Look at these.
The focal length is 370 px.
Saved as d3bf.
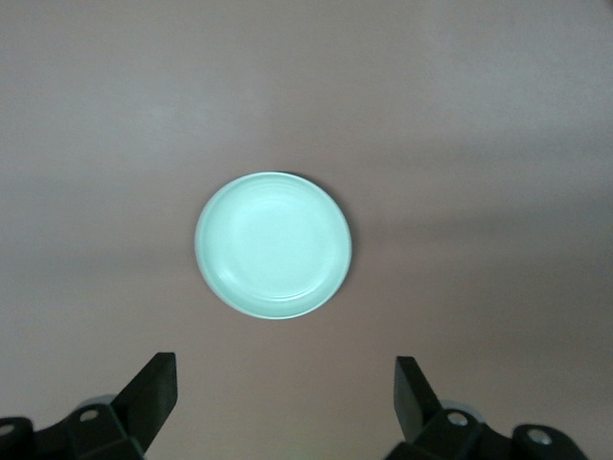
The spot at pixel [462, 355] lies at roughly 547 mm from the camera.
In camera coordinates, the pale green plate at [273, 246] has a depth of 507 mm.
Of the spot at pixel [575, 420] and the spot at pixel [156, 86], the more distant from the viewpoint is the spot at pixel [575, 420].
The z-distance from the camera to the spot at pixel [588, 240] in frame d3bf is 499 mm.
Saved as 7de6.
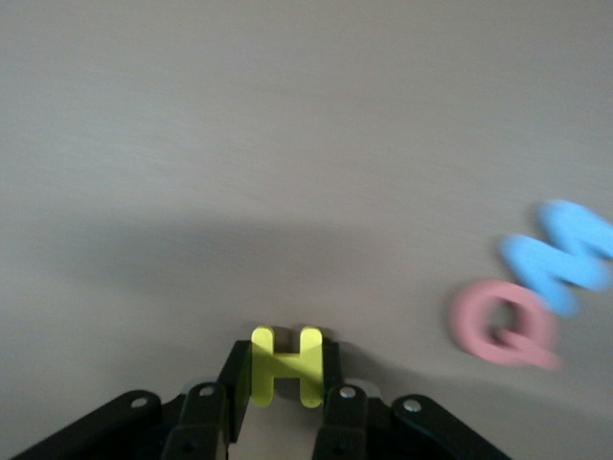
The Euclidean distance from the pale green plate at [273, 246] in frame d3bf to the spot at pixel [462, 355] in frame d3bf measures 323 mm.
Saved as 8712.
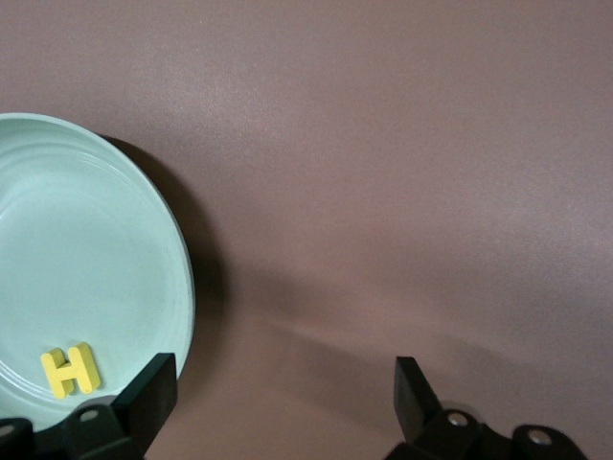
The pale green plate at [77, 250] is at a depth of 231 mm.
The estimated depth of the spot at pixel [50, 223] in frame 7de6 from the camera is 185 mm.
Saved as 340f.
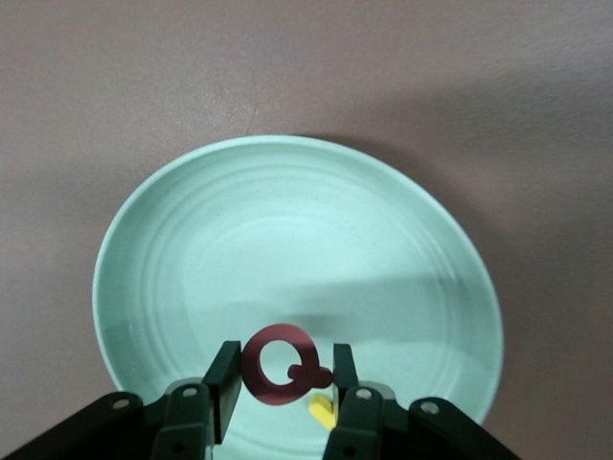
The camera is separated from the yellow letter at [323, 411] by 208 mm.
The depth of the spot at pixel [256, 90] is 173 mm.
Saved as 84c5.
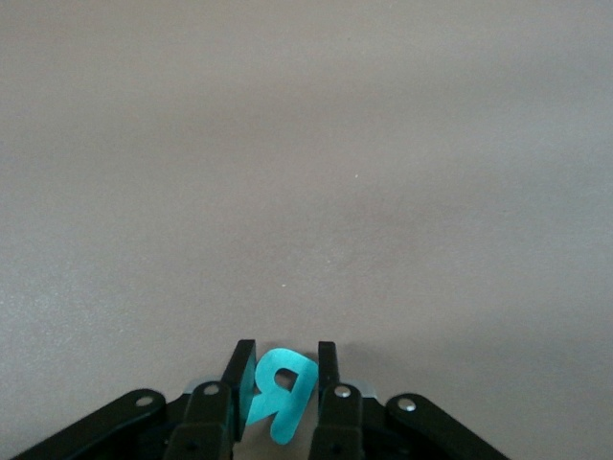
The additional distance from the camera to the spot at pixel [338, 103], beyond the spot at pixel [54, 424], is 58 mm.
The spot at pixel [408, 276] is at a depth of 183 mm.
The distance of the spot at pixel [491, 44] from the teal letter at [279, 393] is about 239 mm.
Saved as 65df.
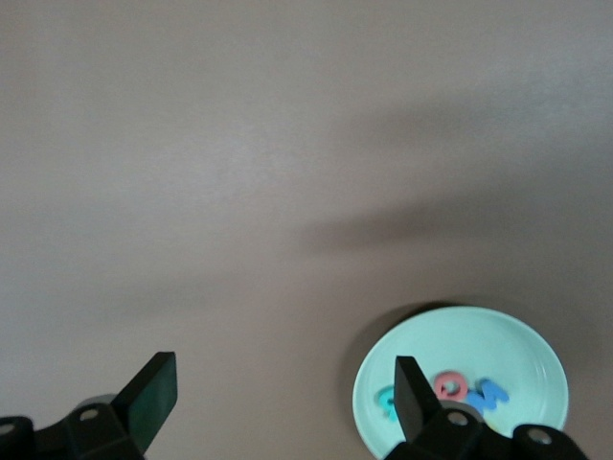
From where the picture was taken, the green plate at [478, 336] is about 369 mm away.
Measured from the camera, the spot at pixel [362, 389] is 379 mm away.
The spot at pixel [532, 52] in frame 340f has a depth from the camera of 151 mm.
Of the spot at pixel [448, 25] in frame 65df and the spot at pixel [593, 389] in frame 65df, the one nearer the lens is the spot at pixel [448, 25] in frame 65df.
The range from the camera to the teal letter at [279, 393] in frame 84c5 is 156 mm.
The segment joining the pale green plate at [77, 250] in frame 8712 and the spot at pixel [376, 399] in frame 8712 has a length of 206 mm.
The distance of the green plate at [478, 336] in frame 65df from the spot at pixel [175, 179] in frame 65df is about 339 mm.
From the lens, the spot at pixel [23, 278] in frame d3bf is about 532 mm away.
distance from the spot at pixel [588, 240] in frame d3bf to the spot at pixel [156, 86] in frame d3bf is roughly 603 mm
